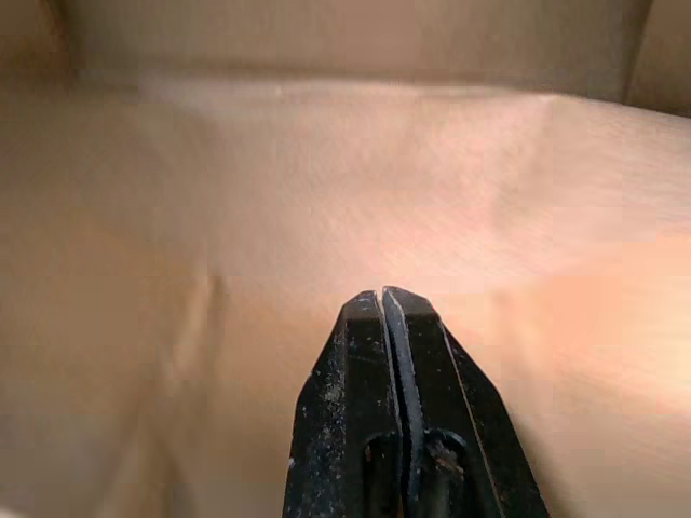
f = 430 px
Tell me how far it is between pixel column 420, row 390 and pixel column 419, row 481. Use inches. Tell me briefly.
Estimated: 0.5 inches.
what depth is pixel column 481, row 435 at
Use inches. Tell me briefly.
Depth: 2.4 inches.
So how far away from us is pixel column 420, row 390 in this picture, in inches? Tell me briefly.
Roughly 2.6 inches from the viewpoint.
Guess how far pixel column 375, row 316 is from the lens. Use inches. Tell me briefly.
Somewhere near 3.1 inches.
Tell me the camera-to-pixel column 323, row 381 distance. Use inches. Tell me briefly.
I'd estimate 2.6 inches.
